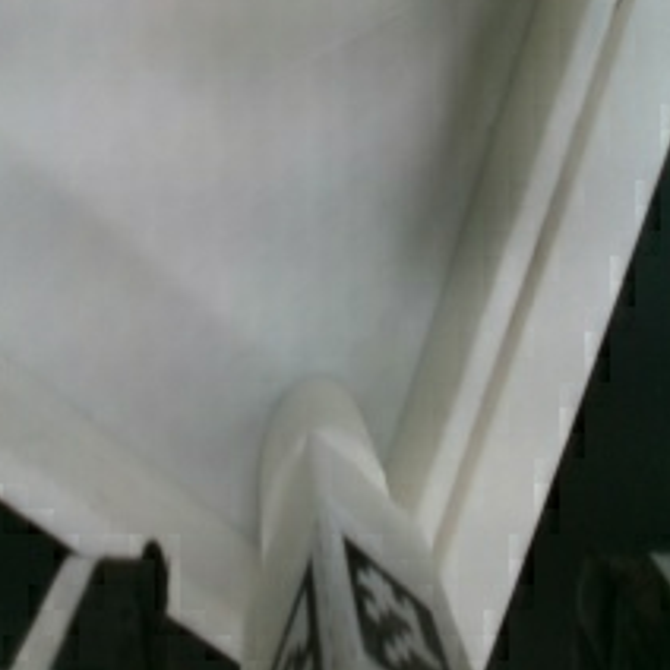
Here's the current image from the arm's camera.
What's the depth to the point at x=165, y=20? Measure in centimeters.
13.1 centimeters.
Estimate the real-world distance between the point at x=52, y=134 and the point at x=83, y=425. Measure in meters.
0.044 meters.
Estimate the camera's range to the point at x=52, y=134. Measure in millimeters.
130 millimeters.
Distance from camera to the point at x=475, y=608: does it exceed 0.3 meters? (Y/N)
N.
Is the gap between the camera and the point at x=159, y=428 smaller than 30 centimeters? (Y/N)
Y.
